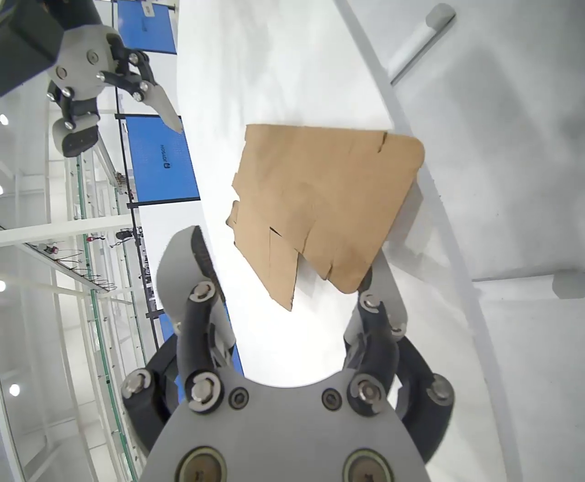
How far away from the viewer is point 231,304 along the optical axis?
0.536m

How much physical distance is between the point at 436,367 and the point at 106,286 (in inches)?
234.70

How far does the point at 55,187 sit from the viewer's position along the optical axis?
4145 millimetres

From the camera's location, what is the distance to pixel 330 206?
0.443 feet

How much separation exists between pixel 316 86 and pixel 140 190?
11.202 feet

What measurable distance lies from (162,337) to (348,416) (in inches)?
119.41

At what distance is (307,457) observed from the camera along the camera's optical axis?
4.8cm

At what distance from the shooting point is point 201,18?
0.347 m

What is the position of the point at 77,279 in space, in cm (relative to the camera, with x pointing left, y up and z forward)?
(416.4, -64.7, 418.6)

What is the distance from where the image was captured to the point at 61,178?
13.929 feet

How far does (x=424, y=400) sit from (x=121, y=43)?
338 millimetres

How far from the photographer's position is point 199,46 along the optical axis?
38.4cm

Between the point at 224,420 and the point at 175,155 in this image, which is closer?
the point at 224,420

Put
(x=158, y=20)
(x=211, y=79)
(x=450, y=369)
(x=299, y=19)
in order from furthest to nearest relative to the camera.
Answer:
(x=158, y=20) > (x=211, y=79) > (x=299, y=19) > (x=450, y=369)

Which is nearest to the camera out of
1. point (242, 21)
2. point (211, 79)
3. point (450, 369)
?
point (450, 369)

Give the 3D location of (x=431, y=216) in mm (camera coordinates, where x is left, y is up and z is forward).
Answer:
(-69, 14, 101)

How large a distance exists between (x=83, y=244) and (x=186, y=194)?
9.519 feet

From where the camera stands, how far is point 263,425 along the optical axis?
54mm

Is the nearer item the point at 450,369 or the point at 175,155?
the point at 450,369

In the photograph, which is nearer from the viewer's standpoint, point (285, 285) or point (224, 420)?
point (224, 420)

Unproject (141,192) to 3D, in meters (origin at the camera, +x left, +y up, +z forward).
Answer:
(1.914, 0.724, 2.869)

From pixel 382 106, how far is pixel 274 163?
92mm

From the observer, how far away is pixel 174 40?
11.549 feet
